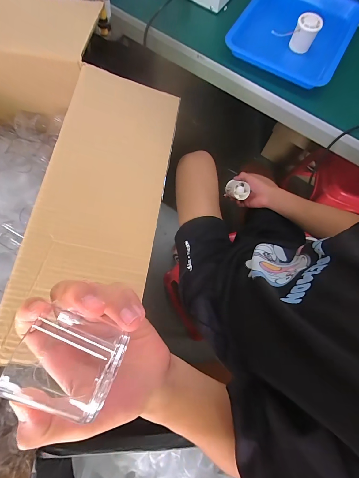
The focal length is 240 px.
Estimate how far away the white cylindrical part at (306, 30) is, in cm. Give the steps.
Edge pixels: (314, 12), (294, 53)
True size ≈ 10.8 cm
Apparent size = sqrt((314 - 294)^2 + (53 - 12)^2) = 46 px
Depth = focal length * true size / apparent size = 240 * 10.8 / 46 = 56.3 cm
